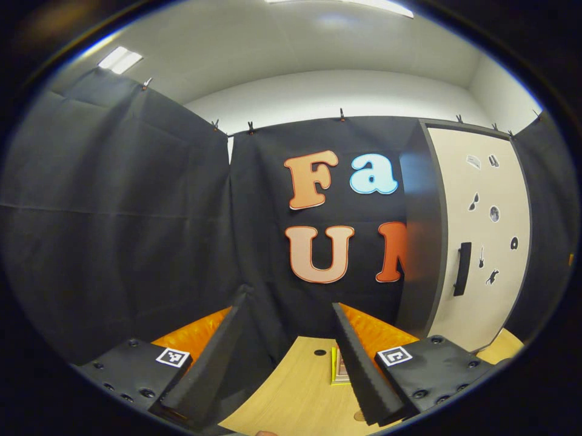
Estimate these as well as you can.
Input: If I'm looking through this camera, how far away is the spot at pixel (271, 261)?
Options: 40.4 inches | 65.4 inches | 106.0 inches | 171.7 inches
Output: 40.4 inches
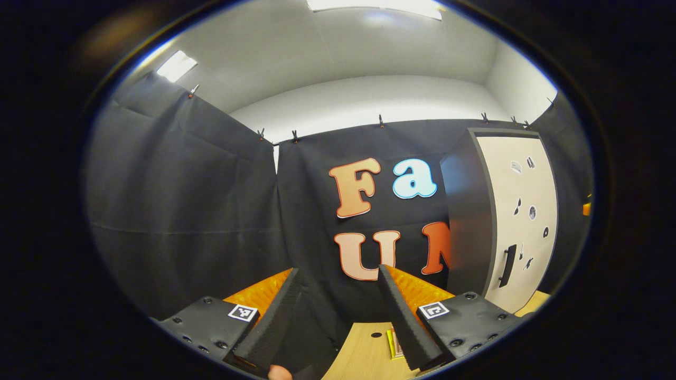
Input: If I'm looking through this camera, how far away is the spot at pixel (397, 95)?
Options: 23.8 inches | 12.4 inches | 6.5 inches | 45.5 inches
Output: 45.5 inches
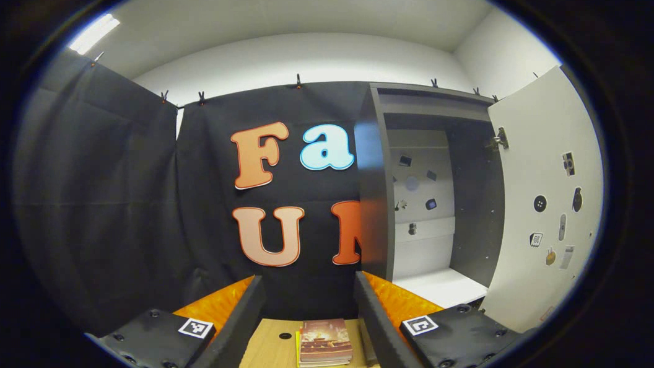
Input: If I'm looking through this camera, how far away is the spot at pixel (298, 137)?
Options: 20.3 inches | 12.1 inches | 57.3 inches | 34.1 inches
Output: 34.1 inches
